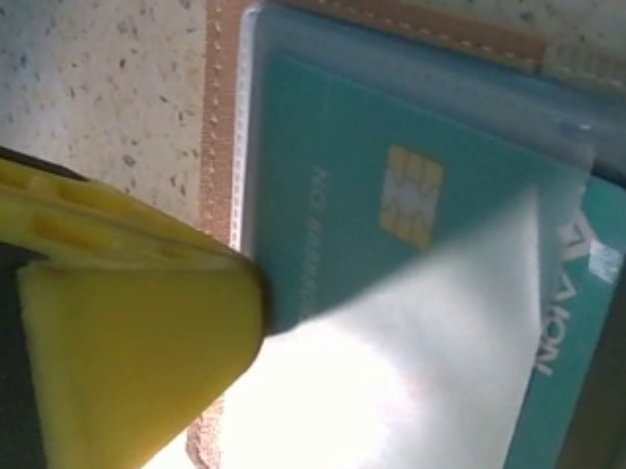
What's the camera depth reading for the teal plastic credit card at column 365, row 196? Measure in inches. 3.8 inches.
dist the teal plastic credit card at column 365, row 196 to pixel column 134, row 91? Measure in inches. 3.0 inches.
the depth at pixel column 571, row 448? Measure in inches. 3.3 inches.
